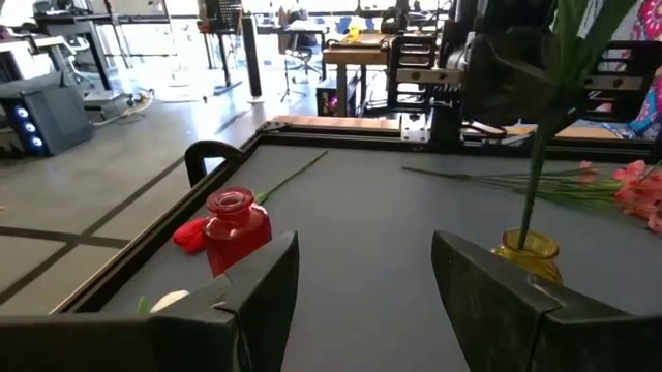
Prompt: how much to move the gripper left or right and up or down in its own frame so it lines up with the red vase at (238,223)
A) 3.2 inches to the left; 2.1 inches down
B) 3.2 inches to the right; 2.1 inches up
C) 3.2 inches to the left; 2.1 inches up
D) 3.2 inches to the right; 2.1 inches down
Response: A

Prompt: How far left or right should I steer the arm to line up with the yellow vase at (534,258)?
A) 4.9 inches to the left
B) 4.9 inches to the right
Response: B

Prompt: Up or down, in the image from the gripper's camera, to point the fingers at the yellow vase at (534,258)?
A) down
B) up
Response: A

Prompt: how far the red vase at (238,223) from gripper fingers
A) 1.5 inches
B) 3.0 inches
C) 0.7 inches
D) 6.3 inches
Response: D

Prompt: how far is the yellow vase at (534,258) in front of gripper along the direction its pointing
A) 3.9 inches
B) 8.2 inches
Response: A

